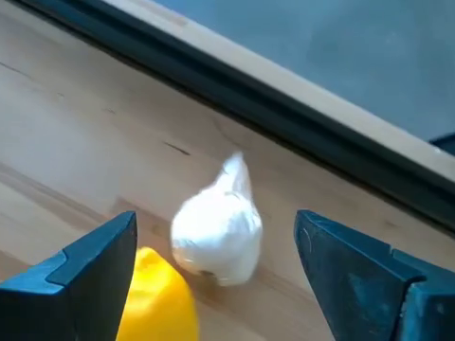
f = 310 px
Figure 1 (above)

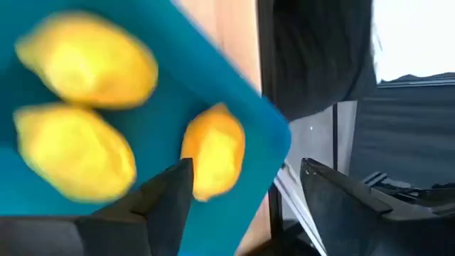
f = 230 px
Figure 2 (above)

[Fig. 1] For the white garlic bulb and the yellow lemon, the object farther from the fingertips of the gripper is the yellow lemon.
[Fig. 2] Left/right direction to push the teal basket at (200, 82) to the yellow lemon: left.
